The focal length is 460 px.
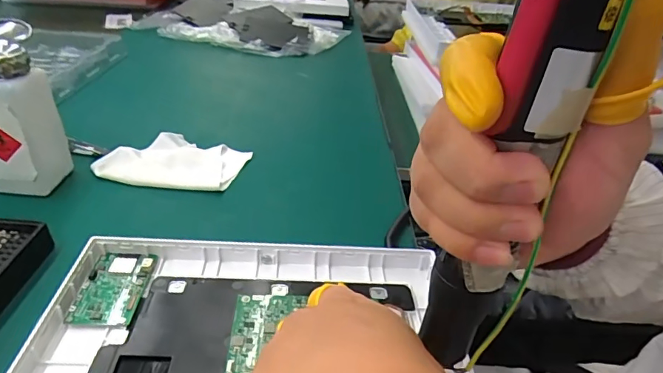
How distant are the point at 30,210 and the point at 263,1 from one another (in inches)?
27.33

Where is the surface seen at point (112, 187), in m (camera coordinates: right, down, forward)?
(-0.210, 0.001, 0.437)

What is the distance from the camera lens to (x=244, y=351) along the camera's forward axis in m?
0.270

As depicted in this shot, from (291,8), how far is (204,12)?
18.4 cm

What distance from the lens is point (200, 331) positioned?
28.6 centimetres

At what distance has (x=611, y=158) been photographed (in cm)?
17.7

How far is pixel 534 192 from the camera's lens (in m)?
0.167

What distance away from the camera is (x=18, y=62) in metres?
0.368

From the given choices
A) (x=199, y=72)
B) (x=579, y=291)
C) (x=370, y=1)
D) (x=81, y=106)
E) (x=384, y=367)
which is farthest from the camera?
(x=370, y=1)

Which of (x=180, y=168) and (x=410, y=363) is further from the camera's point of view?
(x=180, y=168)

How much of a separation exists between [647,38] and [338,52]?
74.8cm

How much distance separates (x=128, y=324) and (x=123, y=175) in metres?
0.193

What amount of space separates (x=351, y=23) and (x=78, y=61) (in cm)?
57.7

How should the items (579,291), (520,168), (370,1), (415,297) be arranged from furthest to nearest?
(370,1) → (415,297) → (579,291) → (520,168)

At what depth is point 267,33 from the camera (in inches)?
32.38

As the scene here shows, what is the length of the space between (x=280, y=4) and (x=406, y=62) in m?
0.342

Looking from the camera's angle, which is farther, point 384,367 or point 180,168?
point 180,168

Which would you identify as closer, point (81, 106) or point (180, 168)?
point (180, 168)

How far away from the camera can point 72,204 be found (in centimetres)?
42.5

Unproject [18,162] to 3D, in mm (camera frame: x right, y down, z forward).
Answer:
(-264, -20, 386)

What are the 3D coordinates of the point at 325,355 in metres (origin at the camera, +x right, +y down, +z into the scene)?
(-0.002, 0.056, 0.152)

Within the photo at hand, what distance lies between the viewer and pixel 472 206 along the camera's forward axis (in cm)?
17.5

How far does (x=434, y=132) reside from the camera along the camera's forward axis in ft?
0.592
